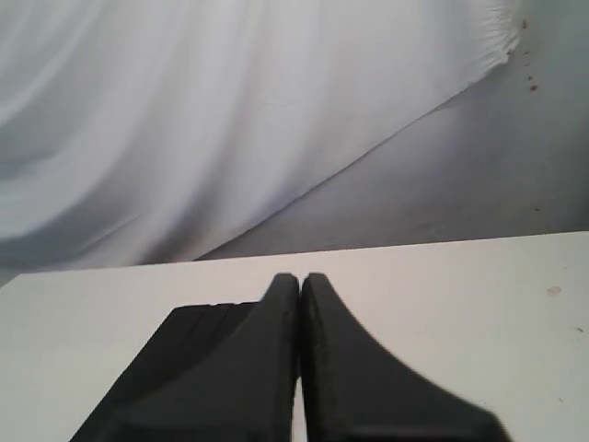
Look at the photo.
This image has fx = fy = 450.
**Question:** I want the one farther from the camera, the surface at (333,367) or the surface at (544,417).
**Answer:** the surface at (544,417)

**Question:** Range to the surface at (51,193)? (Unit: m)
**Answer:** 1.210 meters

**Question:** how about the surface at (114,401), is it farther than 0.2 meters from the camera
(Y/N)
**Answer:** Y

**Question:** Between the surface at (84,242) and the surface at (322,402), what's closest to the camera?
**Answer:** the surface at (322,402)

